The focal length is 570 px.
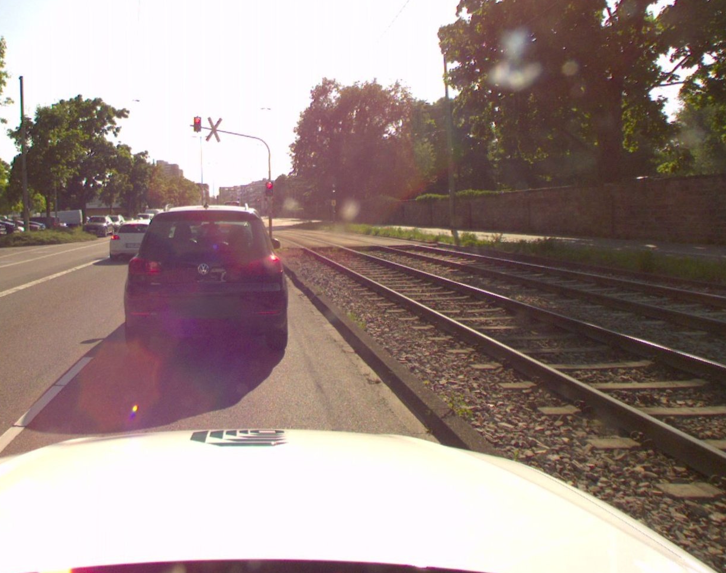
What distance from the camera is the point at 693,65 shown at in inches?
897

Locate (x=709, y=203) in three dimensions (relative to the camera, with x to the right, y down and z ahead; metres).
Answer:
(9.83, -2.60, 19.69)

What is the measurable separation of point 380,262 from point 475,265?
256cm

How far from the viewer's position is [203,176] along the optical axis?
60937 mm

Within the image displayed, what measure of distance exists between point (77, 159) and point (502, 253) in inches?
1560

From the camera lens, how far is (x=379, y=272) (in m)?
15.2

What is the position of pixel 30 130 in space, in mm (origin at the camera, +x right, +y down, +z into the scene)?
(-22706, -10346, 34545)

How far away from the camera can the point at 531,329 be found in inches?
323

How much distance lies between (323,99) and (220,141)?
45624mm

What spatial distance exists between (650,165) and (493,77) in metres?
71.7

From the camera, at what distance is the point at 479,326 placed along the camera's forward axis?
27.1ft

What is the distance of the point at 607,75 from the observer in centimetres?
2133

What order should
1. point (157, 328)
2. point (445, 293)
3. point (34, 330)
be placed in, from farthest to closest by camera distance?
point (445, 293) > point (34, 330) > point (157, 328)

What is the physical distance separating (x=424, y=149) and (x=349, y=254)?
59.2m

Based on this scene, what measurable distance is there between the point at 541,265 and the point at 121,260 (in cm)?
1260

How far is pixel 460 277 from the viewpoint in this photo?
13.8 m

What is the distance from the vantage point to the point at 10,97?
2059 cm

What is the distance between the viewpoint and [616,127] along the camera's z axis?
23.9 metres

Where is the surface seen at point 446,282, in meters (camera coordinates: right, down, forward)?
(1.54, -0.11, 12.48)

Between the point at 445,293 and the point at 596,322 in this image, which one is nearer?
the point at 596,322

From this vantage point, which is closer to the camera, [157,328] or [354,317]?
[157,328]

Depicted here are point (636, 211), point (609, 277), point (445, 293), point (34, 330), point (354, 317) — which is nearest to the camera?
point (34, 330)
